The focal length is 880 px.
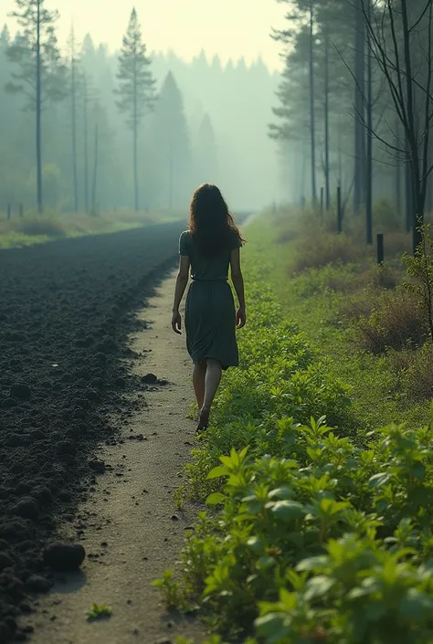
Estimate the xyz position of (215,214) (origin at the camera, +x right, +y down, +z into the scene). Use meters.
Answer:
(-0.01, -0.99, 8.02)

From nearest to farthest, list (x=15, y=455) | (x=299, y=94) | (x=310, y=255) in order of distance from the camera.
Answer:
(x=15, y=455) < (x=310, y=255) < (x=299, y=94)

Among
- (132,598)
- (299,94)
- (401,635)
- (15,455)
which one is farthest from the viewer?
(299,94)

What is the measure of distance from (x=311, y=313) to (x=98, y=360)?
5.48 metres

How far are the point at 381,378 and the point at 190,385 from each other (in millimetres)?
2277

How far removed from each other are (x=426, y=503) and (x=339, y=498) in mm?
584

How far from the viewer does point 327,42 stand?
150 feet

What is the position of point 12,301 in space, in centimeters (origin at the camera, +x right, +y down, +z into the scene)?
(-402, -40, 1727)

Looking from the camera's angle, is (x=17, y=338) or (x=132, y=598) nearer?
(x=132, y=598)

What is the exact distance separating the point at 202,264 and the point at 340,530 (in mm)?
3922

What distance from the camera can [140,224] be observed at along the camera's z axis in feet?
225

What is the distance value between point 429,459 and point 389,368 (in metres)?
4.24

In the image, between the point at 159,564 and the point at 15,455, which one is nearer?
the point at 159,564

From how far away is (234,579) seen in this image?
15.0 ft

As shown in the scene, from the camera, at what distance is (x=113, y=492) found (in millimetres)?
6621

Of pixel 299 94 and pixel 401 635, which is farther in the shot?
pixel 299 94

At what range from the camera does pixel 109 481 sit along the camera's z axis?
6.88m

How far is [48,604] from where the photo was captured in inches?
185

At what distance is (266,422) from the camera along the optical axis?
7098 mm

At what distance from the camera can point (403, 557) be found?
14.6 ft

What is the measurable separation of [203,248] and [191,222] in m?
0.27

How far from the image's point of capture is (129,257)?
30.6 meters

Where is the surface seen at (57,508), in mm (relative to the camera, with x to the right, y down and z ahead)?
(-1126, 1316, 6191)
